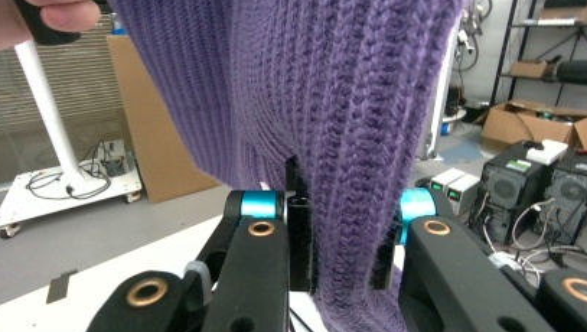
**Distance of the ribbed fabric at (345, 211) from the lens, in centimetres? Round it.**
about 8 centimetres

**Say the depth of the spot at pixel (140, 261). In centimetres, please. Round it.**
about 45 centimetres

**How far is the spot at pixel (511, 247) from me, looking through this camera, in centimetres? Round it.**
about 133 centimetres

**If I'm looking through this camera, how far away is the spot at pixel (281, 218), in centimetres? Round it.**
about 9 centimetres

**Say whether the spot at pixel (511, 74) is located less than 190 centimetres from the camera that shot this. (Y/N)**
N

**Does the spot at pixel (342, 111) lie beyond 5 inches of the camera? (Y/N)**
N

